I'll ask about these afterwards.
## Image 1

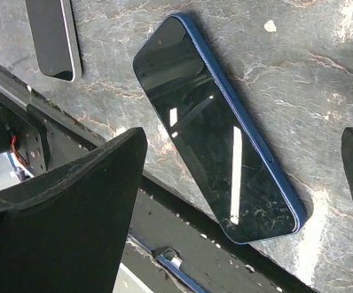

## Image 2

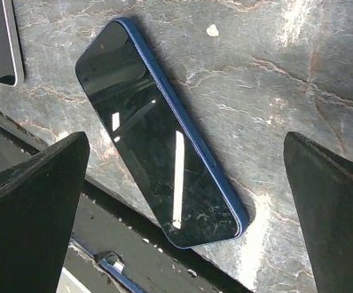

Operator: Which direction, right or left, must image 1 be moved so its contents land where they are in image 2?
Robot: left
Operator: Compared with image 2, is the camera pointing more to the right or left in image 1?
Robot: left
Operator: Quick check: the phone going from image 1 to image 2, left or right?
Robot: left
